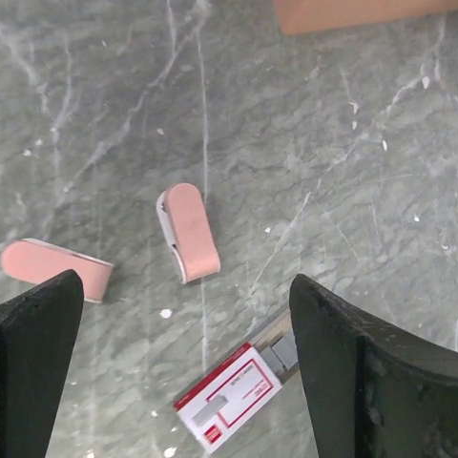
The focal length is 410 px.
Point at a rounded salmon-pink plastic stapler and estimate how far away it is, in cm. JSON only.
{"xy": [180, 207], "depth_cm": 25.9}
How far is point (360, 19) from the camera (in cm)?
33.8
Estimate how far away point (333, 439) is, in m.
0.100
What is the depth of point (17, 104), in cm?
28.1
